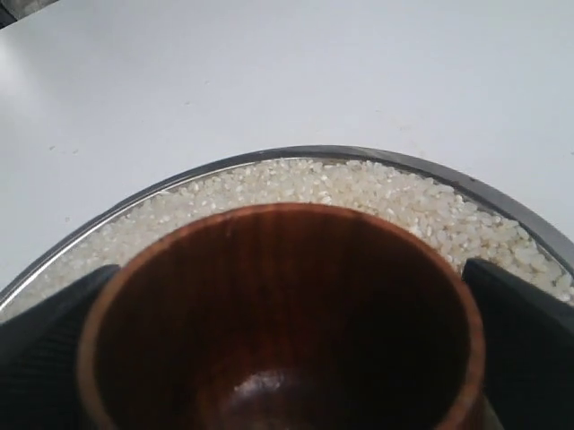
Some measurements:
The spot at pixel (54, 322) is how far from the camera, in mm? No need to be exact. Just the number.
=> 80
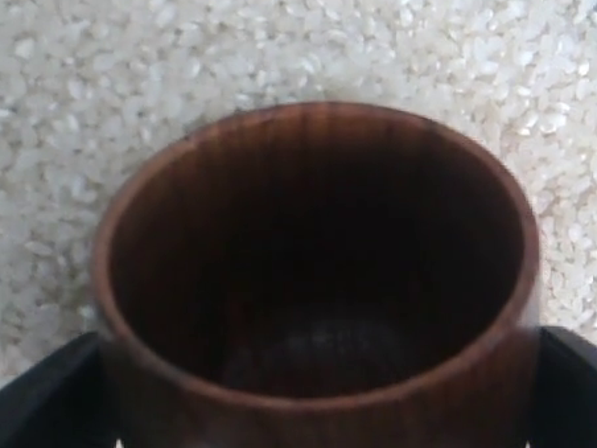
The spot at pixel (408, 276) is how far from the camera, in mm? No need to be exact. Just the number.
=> 132
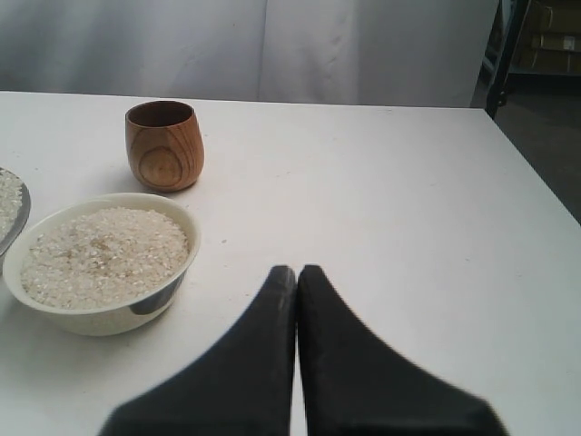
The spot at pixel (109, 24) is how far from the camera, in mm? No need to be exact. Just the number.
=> 808
